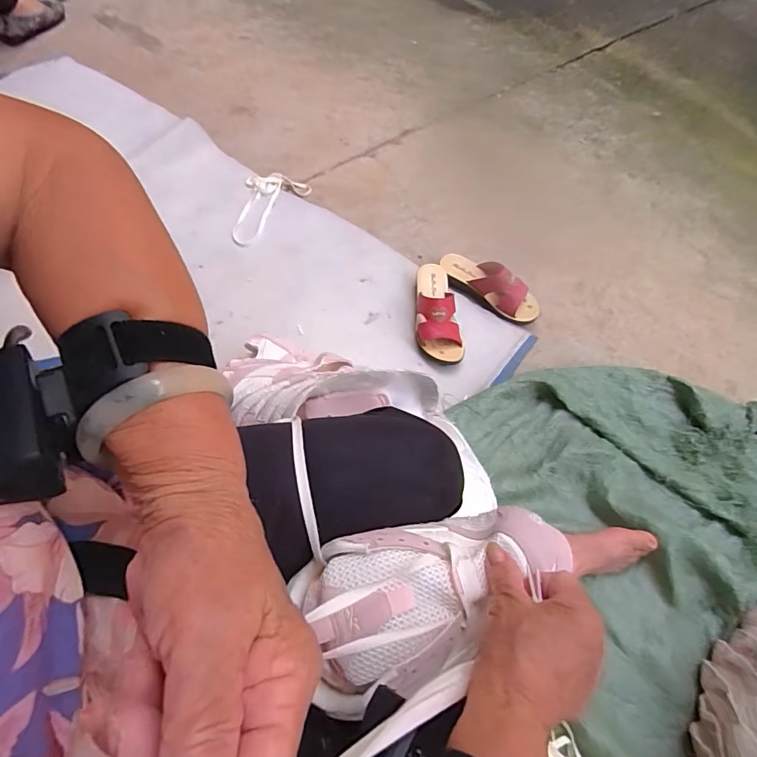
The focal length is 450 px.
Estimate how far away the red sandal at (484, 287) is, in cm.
93.4
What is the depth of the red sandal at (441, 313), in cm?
88.7
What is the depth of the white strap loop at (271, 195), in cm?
105.6
